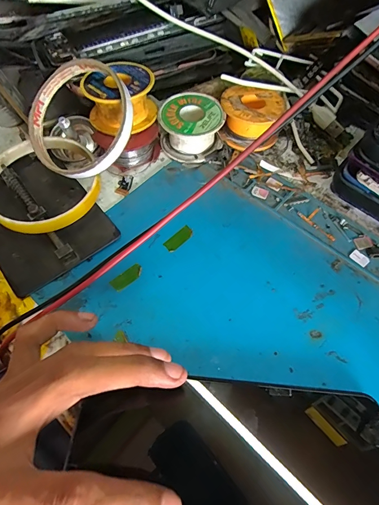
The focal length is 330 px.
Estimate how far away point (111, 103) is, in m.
0.24
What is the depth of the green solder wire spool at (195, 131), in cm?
27.7
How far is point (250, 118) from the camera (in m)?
0.27
